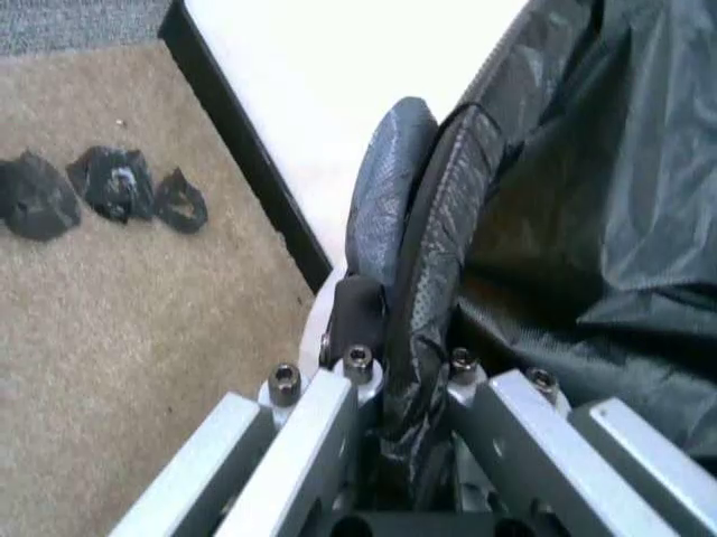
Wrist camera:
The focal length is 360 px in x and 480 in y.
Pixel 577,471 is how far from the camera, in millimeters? About 63 millimeters.
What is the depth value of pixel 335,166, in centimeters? I'd say 47.8 centimeters.
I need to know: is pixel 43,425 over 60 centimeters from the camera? No.
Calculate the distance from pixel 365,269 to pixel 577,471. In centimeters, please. approx 7.0 centimeters
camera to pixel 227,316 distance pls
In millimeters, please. Somewhere near 450 millimeters.
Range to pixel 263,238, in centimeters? I'd estimate 52.6 centimeters.
